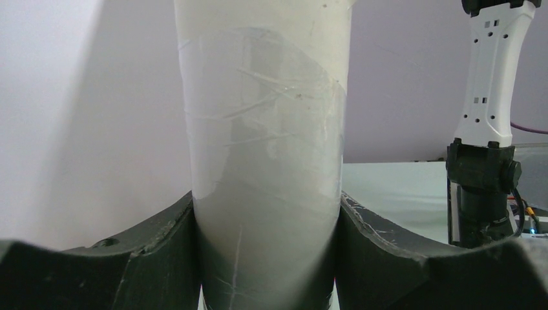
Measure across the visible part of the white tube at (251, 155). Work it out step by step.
Real size ≈ 5.1 cm
Edges: (190, 155), (341, 155)
Apparent size = 341 - 190 = 151 px
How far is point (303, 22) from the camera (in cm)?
7.5
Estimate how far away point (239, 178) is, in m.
0.085
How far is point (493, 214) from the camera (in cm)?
43.4
